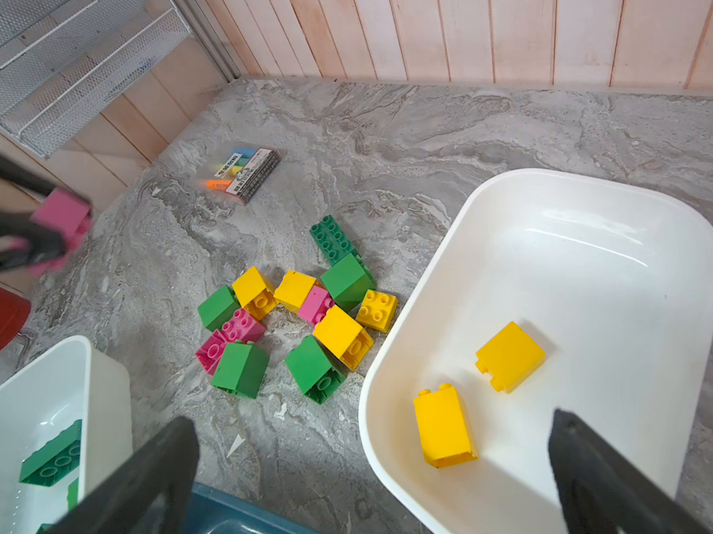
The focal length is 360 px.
Operator: Which side of the photo is the bright green square brick at (238, 377) not on, left or right?
1. right
2. left
Robot: 1
Operator: Suppose a check flags an error unless the wedged pink brick at (316, 304) sits right of the gripper from the camera's view. Would the check pass?
1. no
2. yes
Robot: 1
